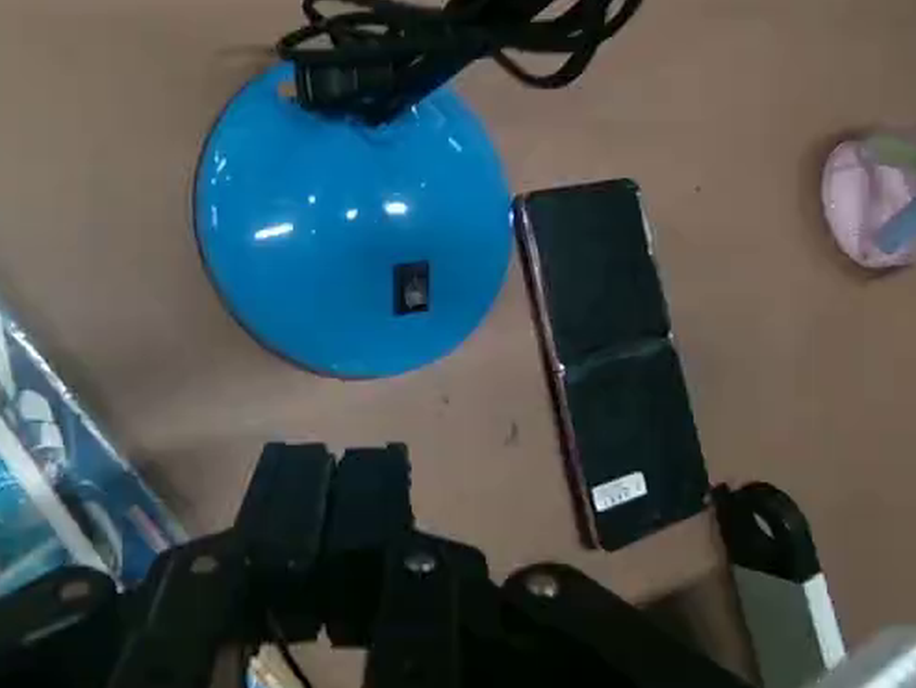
how long the black phone @ <603, 325> in real life
16.6 cm
